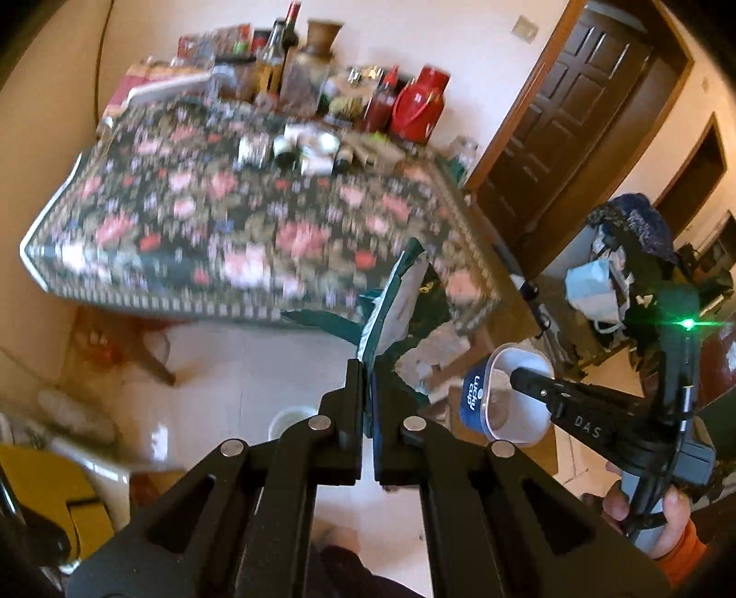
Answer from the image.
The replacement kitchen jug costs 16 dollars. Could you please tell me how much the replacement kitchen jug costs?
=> The replacement kitchen jug costs 16 dollars.
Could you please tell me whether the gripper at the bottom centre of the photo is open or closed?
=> Closed, pinching something
Give me the range from the camera to the spot at [180, 227].
=> 27.4 cm.
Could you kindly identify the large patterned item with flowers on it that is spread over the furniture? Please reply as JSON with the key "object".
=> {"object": "tablecloth"}
The spot at [273, 335] — depth?
=> 100.1 cm.
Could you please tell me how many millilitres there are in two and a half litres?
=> 2,500 millilitres
Compare the depth of the dark door at pixel [566, 120] and the spot at [538, 397]. Which is farther?
=> The dark door at pixel [566, 120].
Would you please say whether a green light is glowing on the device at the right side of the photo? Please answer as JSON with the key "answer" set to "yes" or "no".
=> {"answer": "yes"}
